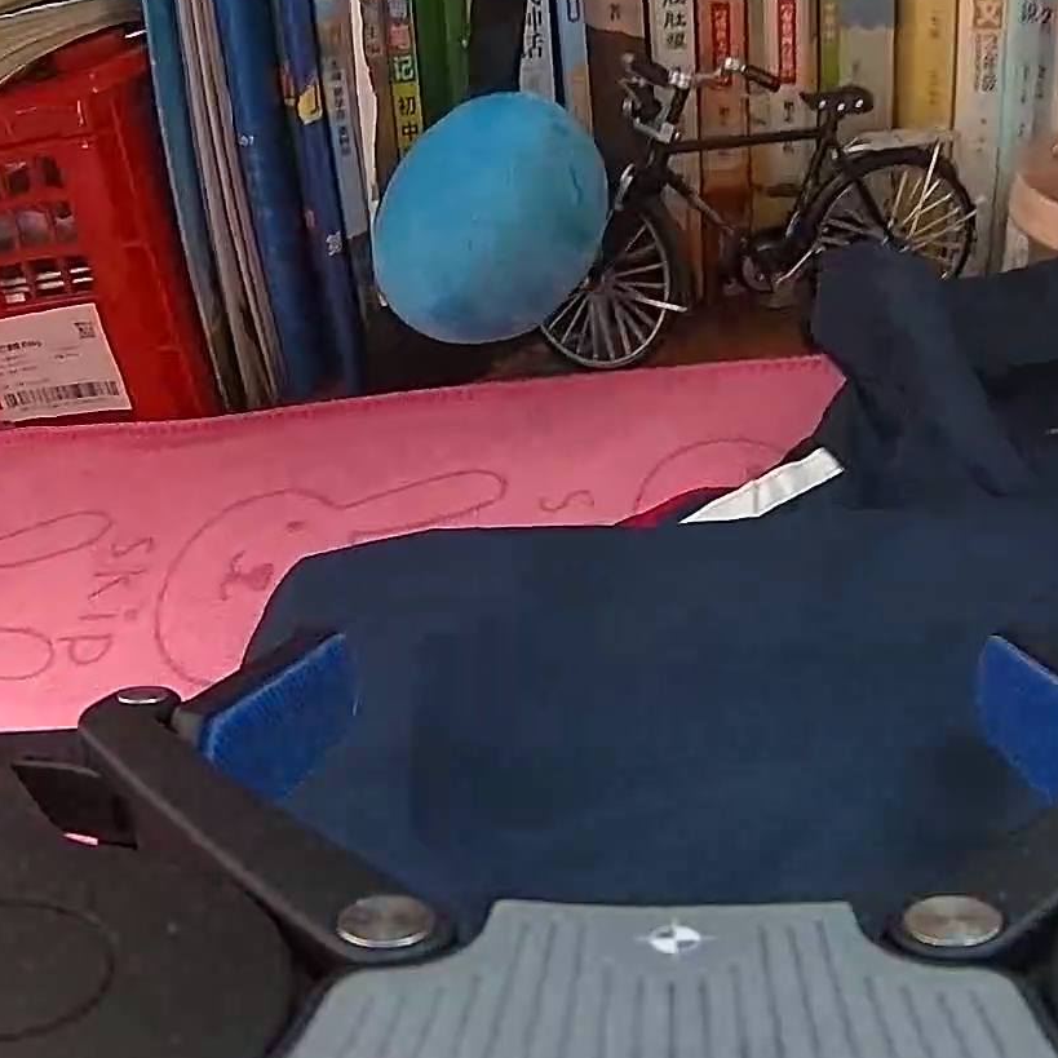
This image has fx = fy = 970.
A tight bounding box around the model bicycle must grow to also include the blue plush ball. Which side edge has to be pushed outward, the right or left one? left
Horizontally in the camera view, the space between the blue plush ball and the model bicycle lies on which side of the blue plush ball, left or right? right
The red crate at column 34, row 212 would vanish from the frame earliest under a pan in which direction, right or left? right
